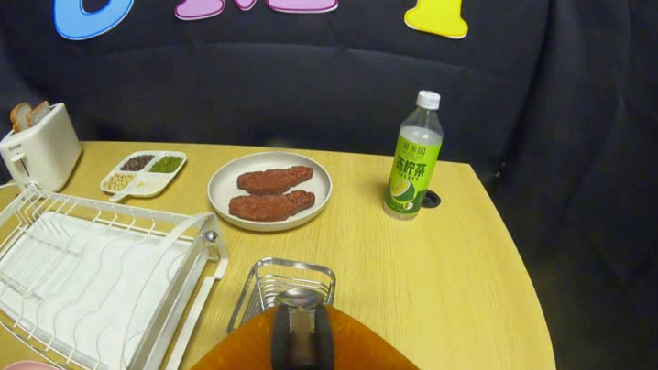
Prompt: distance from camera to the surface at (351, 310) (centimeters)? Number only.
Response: 30.8

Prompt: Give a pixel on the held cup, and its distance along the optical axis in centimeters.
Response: Held cup not found

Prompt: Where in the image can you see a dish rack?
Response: (78, 281)

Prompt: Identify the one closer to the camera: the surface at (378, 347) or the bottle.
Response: surface at (378, 347)

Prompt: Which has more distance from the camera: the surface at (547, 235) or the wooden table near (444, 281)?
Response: surface at (547, 235)

